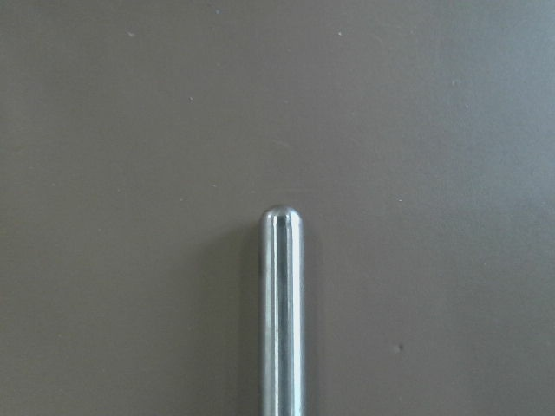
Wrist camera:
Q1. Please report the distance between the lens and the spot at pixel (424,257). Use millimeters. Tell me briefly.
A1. The z-distance from the camera to the spot at pixel (424,257) is 260 mm.

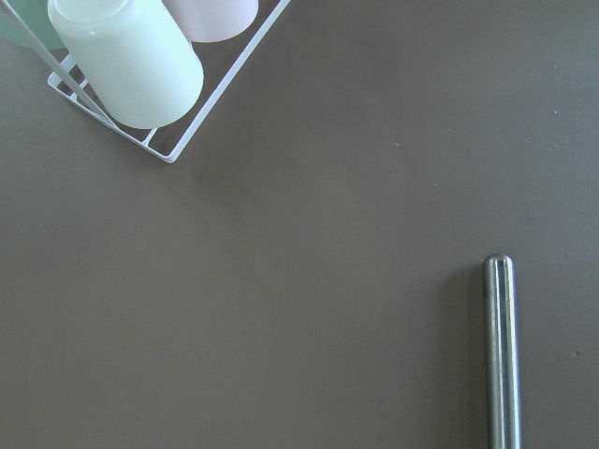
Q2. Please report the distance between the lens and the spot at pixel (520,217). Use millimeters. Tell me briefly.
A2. The z-distance from the camera to the spot at pixel (520,217) is 392 mm.

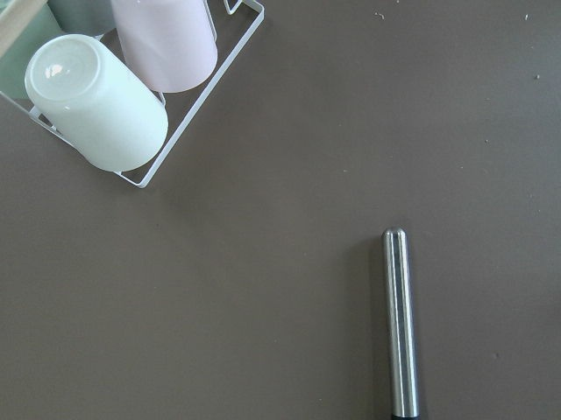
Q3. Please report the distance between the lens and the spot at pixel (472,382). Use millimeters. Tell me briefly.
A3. The z-distance from the camera to the spot at pixel (472,382) is 398 mm.

